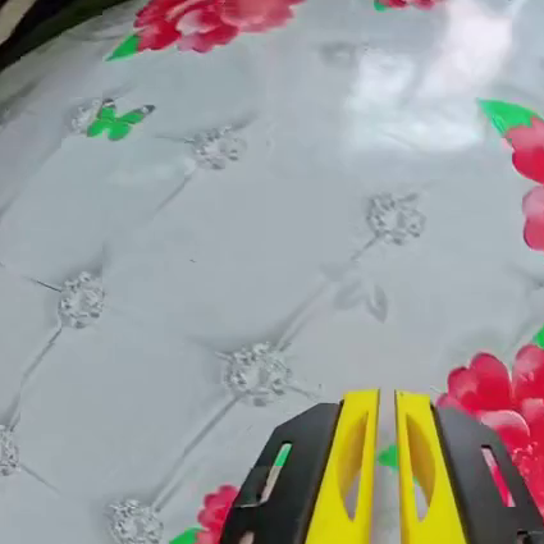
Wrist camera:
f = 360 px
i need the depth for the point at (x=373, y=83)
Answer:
0.255 m
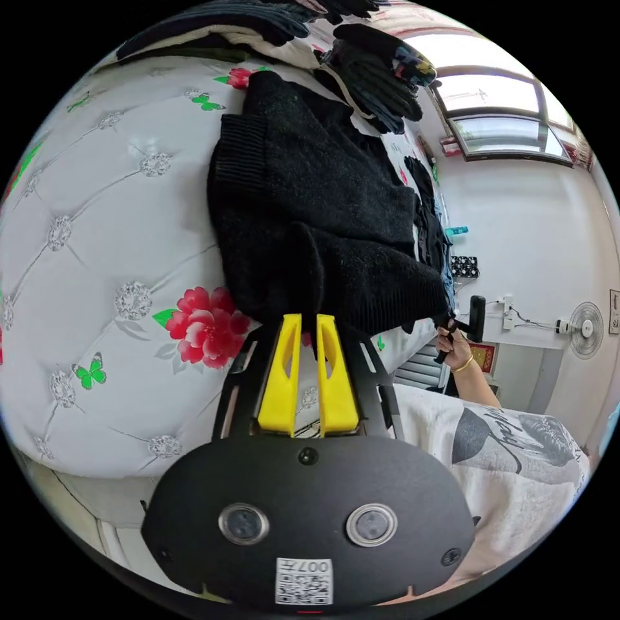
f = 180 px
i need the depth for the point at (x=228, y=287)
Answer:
0.179 m
